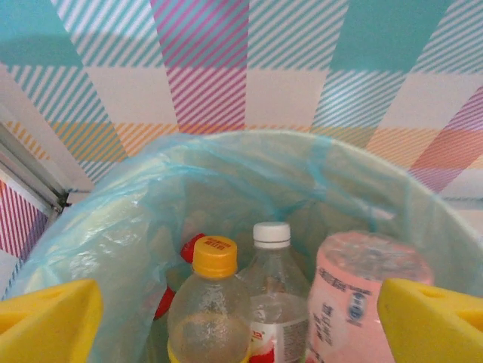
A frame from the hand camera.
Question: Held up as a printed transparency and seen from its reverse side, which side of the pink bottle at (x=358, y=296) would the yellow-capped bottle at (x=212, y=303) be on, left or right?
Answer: right

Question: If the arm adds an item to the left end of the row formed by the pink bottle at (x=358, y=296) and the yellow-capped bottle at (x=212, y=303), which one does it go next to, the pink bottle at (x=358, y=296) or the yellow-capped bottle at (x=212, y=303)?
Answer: the yellow-capped bottle

